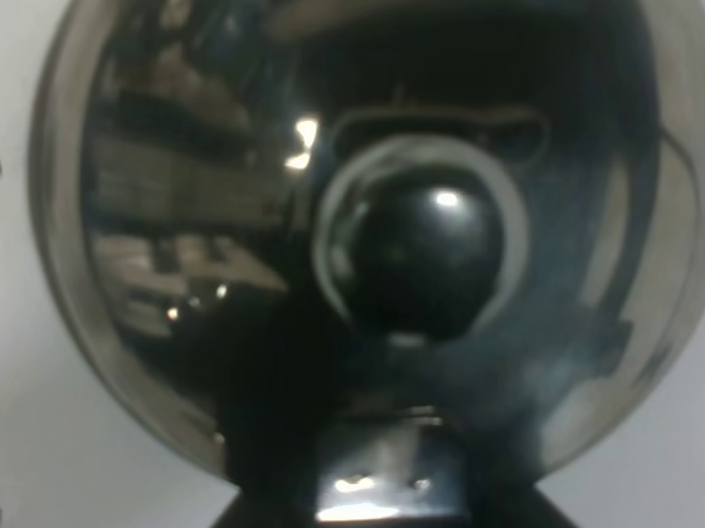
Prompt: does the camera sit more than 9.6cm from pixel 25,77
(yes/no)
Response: yes

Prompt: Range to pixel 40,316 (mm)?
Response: 214mm

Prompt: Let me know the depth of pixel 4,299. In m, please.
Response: 0.205m

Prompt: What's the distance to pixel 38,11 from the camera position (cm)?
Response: 18.6cm

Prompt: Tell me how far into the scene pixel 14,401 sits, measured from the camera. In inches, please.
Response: 8.6in

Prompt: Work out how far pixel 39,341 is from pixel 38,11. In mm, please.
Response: 90mm

